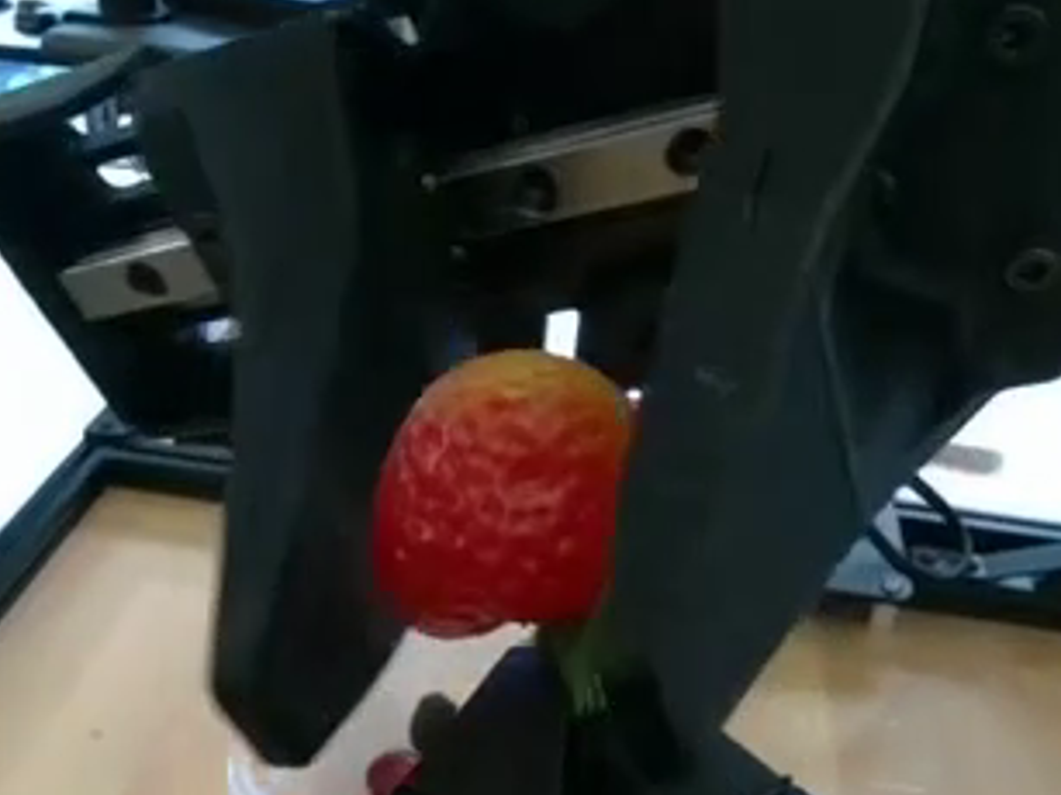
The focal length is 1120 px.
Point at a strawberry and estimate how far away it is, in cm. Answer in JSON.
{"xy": [506, 454], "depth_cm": 10.3}
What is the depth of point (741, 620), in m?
0.10
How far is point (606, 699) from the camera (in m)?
0.09
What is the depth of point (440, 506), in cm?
10.5
